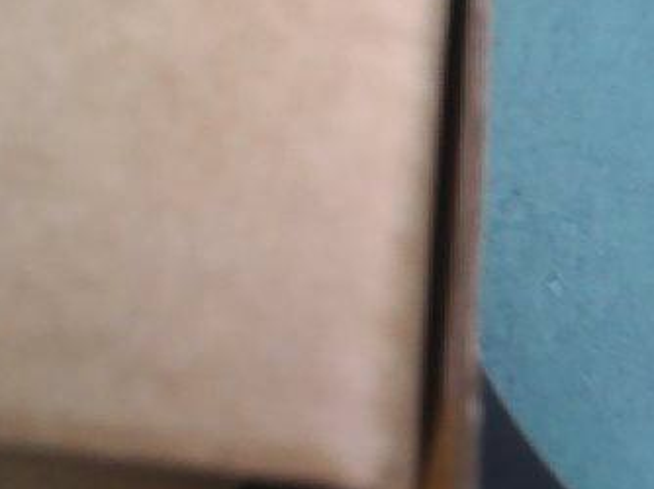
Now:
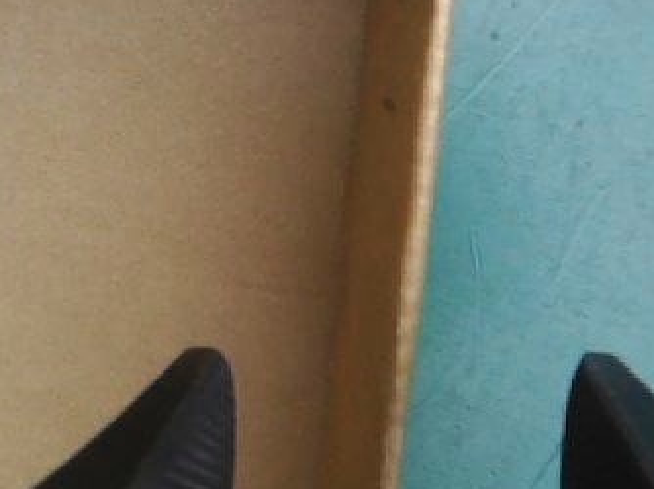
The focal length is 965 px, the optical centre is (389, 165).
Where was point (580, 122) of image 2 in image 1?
out of view
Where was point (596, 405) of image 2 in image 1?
on the gripper
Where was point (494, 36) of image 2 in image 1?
out of view
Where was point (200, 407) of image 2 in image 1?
on the gripper
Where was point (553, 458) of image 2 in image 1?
out of view
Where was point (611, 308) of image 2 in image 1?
out of view
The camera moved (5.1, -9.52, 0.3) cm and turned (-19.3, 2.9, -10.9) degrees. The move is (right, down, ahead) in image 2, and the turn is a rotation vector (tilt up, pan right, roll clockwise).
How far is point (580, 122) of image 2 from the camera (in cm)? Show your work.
Same point in image 1: out of view, so can't triangulate
Estimated depth: about 24.8 cm
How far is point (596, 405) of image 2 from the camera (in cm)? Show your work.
Same point in image 1: it moves with the camera, so can't triangulate
Estimated depth: about 10.5 cm
